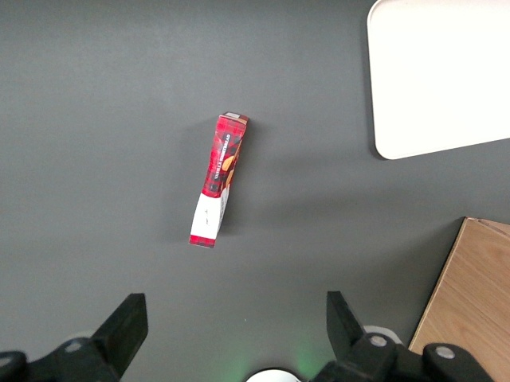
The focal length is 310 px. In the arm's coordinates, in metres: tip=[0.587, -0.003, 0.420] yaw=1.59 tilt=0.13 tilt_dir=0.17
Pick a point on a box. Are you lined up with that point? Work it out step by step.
Box: pixel (218, 181)
Spot straight below the gripper: (244, 157)
Offset right in the image ~ -0.037 m
Offset up in the image ~ -0.017 m
Image right, in the arm's axes = (cos(yaw), sin(yaw)) = (cos(1.59), sin(1.59)) = (-0.019, 1.000)
Image up, in the arm's axes = (-sin(yaw), cos(yaw)) = (-1.000, -0.019)
Move = offset right * image right + offset up * image up = -0.037 * (-0.019, 1.000) + (-0.017) * (-1.000, -0.019) = (0.018, -0.037) m
Goal = tip + move = (0.587, -0.003) + (0.018, -0.037) = (0.605, -0.040) m
Length of the move = sqrt(0.018**2 + (-0.037)**2) = 0.041 m
Lined up (within 0.02 m)? 0.041 >= 0.02, so no
